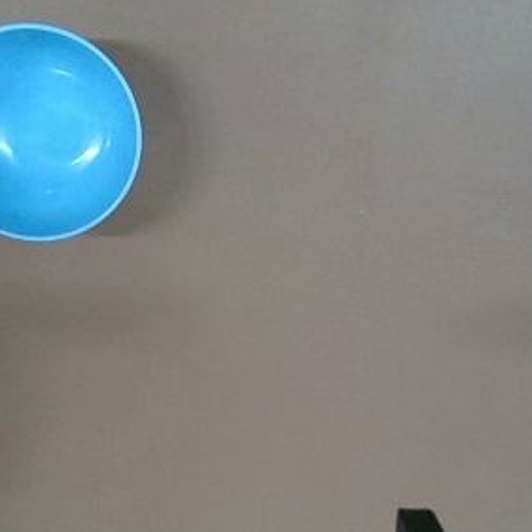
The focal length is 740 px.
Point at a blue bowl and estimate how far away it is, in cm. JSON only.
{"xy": [35, 131], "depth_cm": 49.5}
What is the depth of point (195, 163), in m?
0.52
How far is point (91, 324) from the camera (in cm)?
54.4
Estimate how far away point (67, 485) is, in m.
0.58
